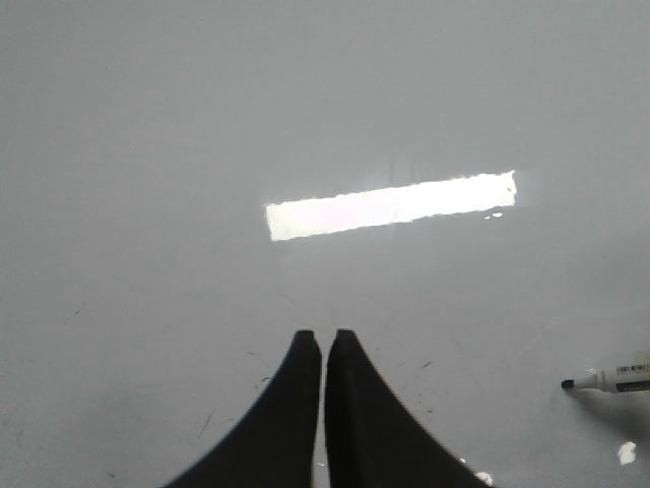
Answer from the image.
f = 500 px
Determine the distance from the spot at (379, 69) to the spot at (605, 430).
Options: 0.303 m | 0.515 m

0.303 m

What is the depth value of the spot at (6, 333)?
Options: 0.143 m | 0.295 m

0.295 m

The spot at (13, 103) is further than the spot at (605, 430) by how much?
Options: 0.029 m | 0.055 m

0.055 m

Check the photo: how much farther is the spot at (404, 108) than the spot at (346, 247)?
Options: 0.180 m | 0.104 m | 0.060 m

0.060 m

